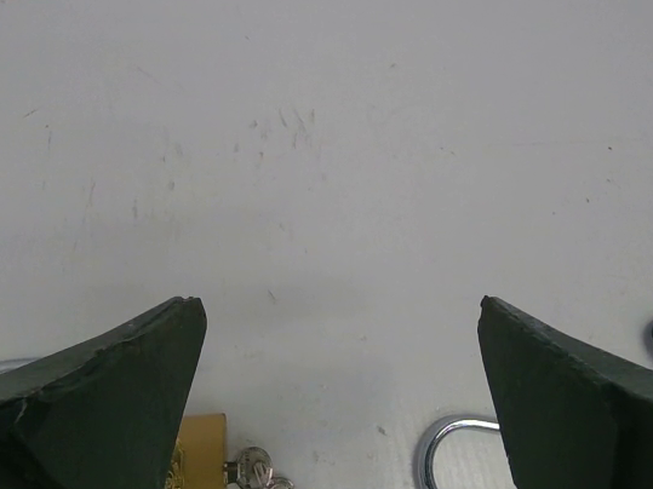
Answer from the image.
The distance between the lens and the surface at (344, 466) is 9.0 inches.
Out of the surface at (471, 82) and the surface at (616, 249), the one further from the camera is the surface at (471, 82).
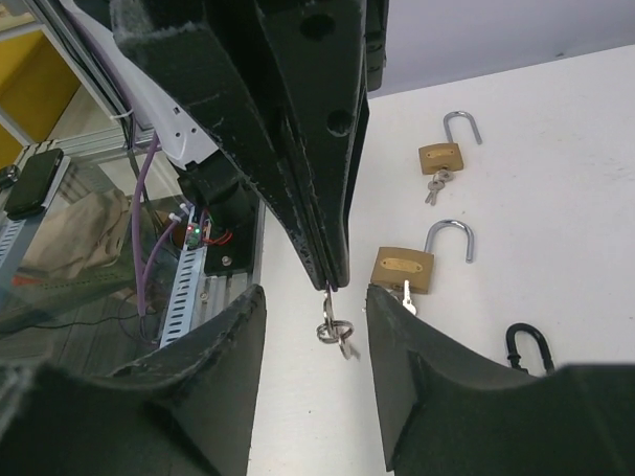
The distance between the lens and the surface at (67, 47) is 27.1 inches.
Out of the brass padlock located at (403, 269) and the surface at (632, 457), the one further from the camera is the brass padlock located at (403, 269).
